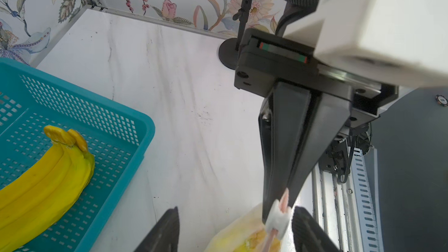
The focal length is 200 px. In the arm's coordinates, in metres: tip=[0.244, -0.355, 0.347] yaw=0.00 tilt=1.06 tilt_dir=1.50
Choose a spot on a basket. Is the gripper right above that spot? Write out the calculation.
Basket: at (143, 129)
Where the gripper would land: (214, 242)
Gap right in the image ≈ -0.141 m
Gap up in the image ≈ 0.160 m
Image right, in the arm's axes = (cos(yaw), sin(yaw)) = (cos(0.00), sin(0.00)) = (1.000, 0.000)
Image up, in the arm's axes = (-sin(yaw), cos(yaw)) = (0.000, 1.000)
Move = gap right × image right + gap up × image up = -0.141 × (1.000, 0.000) + 0.160 × (0.000, 1.000) = (-0.141, 0.160) m
Goal = tip + move = (0.244, -0.355) + (-0.141, 0.160) = (0.103, -0.195) m
Distance to move = √((-0.141)² + 0.160²) = 0.213 m
Lined up (within 0.02 m)? 0.213 ≥ 0.02, so no
